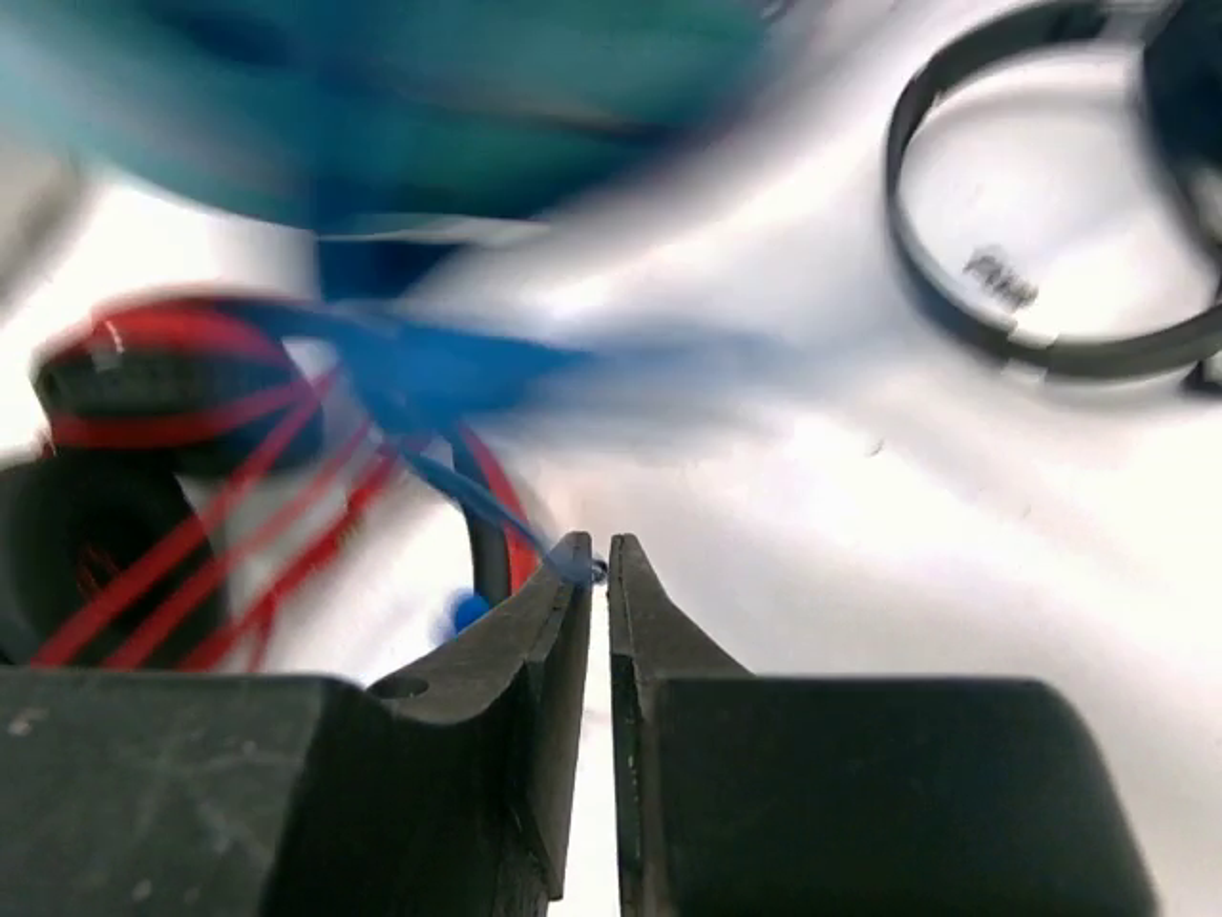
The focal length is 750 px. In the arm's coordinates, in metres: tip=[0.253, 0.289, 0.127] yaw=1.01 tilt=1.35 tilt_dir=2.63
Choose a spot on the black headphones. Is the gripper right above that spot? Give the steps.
Black headphones: at (1180, 62)
Spot straight below the gripper: (674, 663)
Error right in the image ≈ 0.191 m
Error up in the image ≈ 0.196 m
Image right, in the arm's axes = (cos(yaw), sin(yaw)) = (cos(1.01), sin(1.01)) = (0.532, 0.847)
Image up, in the arm's axes = (-sin(yaw), cos(yaw)) = (-0.847, 0.532)
Move = error right × image right + error up × image up = 0.191 × (0.532, 0.847) + 0.196 × (-0.847, 0.532) = (-0.064, 0.266) m
Target = tip + move = (0.253, 0.289) + (-0.064, 0.266) = (0.189, 0.555) m
Length of the move = √((-0.064)² + 0.266²) = 0.274 m
Lined up (within 0.02 m)? 0.274 ≥ 0.02, so no
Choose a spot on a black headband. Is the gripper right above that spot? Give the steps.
Black headband: at (1156, 354)
Spot straight below the gripper: (674, 663)
Error right in the image ≈ 0.157 m
Error up in the image ≈ 0.085 m
Image right, in the arm's axes = (cos(yaw), sin(yaw)) = (cos(1.01), sin(1.01)) = (0.532, 0.847)
Image up, in the arm's axes = (-sin(yaw), cos(yaw)) = (-0.847, 0.532)
Move = error right × image right + error up × image up = 0.157 × (0.532, 0.847) + 0.085 × (-0.847, 0.532) = (0.012, 0.178) m
Target = tip + move = (0.253, 0.289) + (0.012, 0.178) = (0.265, 0.467) m
Length of the move = √(0.012² + 0.178²) = 0.178 m
Lined up (within 0.02 m)? 0.178 ≥ 0.02, so no
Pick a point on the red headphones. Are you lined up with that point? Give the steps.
Red headphones: at (180, 383)
Spot straight below the gripper: (674, 663)
Error right in the image ≈ -0.138 m
Error up in the image ≈ 0.070 m
Image right, in the arm's axes = (cos(yaw), sin(yaw)) = (cos(1.01), sin(1.01)) = (0.532, 0.847)
Image up, in the arm's axes = (-sin(yaw), cos(yaw)) = (-0.847, 0.532)
Move = error right × image right + error up × image up = -0.138 × (0.532, 0.847) + 0.070 × (-0.847, 0.532) = (-0.133, -0.080) m
Target = tip + move = (0.253, 0.289) + (-0.133, -0.080) = (0.120, 0.209) m
Length of the move = √((-0.133)² + (-0.080)²) = 0.155 m
Lined up (within 0.02 m)? 0.155 ≥ 0.02, so no
